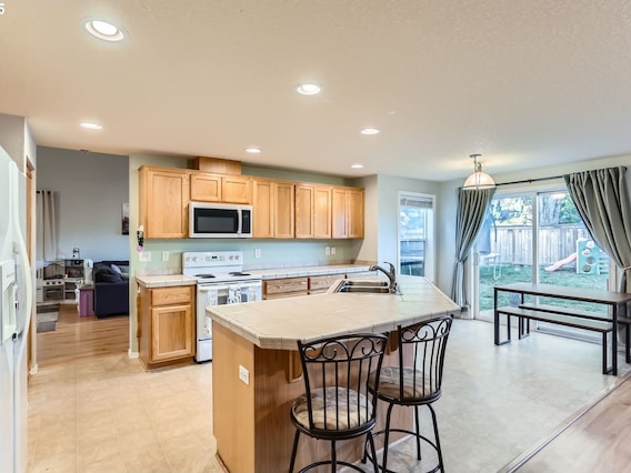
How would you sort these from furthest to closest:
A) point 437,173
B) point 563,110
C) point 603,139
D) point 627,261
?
point 437,173
point 627,261
point 603,139
point 563,110

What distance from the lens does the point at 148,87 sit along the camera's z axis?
231 centimetres

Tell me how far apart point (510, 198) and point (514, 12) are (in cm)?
470

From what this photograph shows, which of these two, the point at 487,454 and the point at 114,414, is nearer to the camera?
the point at 487,454

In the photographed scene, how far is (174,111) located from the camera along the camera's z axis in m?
2.78

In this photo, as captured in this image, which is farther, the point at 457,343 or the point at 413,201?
the point at 413,201

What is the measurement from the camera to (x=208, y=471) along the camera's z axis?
216 centimetres

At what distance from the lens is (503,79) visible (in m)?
2.22

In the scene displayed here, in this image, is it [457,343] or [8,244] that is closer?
[8,244]

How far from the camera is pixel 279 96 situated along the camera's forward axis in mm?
2469

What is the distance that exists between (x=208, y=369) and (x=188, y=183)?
6.84ft

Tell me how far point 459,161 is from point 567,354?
2.60 metres

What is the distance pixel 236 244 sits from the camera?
495 centimetres

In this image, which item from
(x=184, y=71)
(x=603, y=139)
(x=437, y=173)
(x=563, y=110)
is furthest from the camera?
(x=437, y=173)

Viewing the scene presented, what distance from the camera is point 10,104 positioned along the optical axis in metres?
2.59

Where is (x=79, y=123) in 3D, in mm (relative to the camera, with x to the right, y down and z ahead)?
(-1992, -951, 3053)

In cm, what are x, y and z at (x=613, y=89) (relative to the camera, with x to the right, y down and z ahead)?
(192, -95, 239)

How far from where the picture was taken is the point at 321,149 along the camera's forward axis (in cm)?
402

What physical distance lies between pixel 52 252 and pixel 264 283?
5775 mm

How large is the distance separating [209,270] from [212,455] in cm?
256

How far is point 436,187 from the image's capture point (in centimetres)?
655

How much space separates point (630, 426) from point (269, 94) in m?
3.51

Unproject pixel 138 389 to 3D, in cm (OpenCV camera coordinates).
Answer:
(-163, 140, 333)
